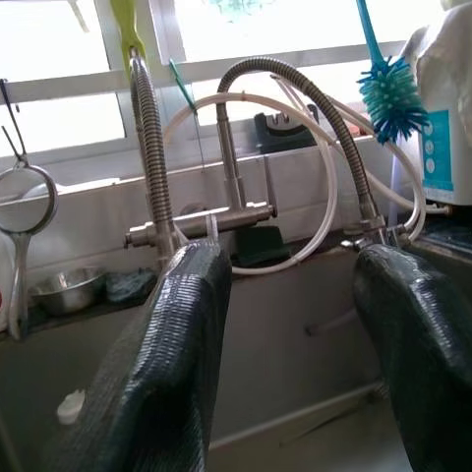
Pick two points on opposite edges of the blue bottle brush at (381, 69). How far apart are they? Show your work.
Physical size ≈ 4.7 cm
Endpoints: (361, 77), (404, 61)
Apparent size = √((404 - 361)² + (77 - 61)²) = 46 px
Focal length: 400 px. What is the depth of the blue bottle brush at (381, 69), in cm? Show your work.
Distance from the camera = focal length × physical size / apparent size = 400 × 4.7 / 46 = 40.9 cm
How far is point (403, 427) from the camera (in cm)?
7.6
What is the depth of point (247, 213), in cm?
49.5
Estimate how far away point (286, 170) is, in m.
0.553
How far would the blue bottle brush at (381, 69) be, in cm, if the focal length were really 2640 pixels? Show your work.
Distance from the camera = focal length × physical size / apparent size = 2640 × 4.7 / 46 = 269.7 cm
